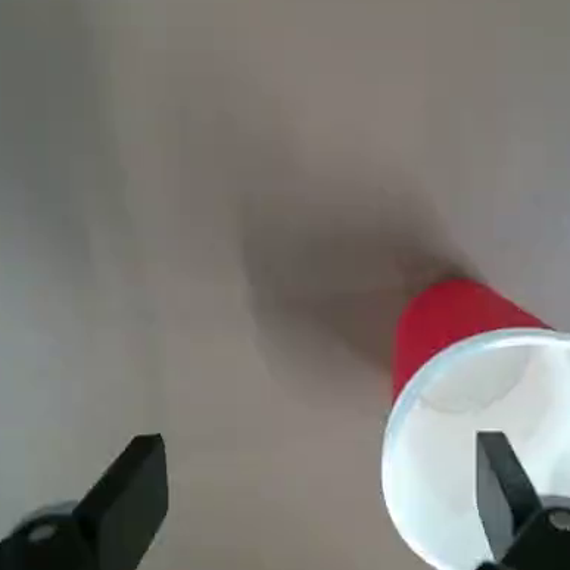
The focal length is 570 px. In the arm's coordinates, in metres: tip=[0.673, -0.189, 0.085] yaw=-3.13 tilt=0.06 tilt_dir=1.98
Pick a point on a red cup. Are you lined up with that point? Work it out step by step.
Red cup: at (458, 308)
Spot straight below the gripper: (331, 347)
Error right in the image ≈ 0.041 m
Error up in the image ≈ 0.028 m
Image right, in the arm's axes = (cos(yaw), sin(yaw)) = (cos(-3.13), sin(-3.13)) = (-1.000, -0.012)
Image up, in the arm's axes = (-sin(yaw), cos(yaw)) = (0.012, -1.000)
Move = error right · image right + error up · image up = 0.041 · (-1.000, -0.012) + 0.028 · (0.012, -1.000) = (-0.041, -0.028) m
Target = tip + move = (0.673, -0.189) + (-0.041, -0.028) = (0.632, -0.217) m
Distance to move = √((-0.041)² + (-0.028)²) = 0.050 m
Lined up (within 0.02 m)? 0.050 ≥ 0.02, so no
